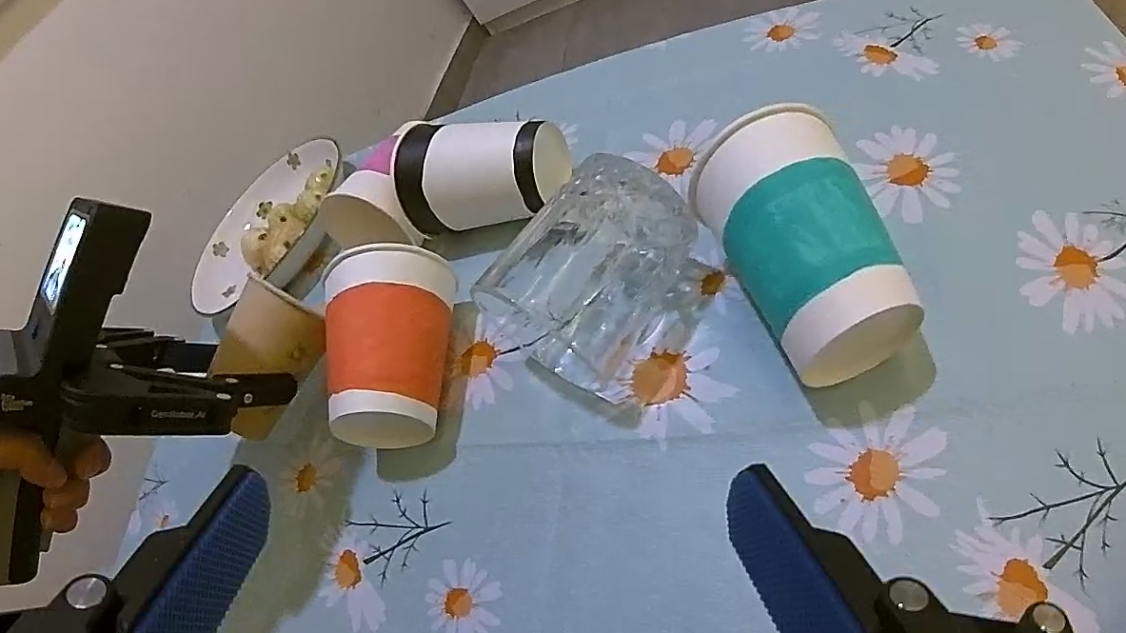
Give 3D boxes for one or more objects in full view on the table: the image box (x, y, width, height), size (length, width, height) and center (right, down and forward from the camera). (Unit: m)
teal paper cup: [689, 104, 234, 283], [0.089, 0.062, 0.070], [0.095, -0.021, 0.212] m
clear glass mug: [471, 153, 234, 249], [0.094, 0.047, 0.065], [0.019, -0.012, 0.256] m

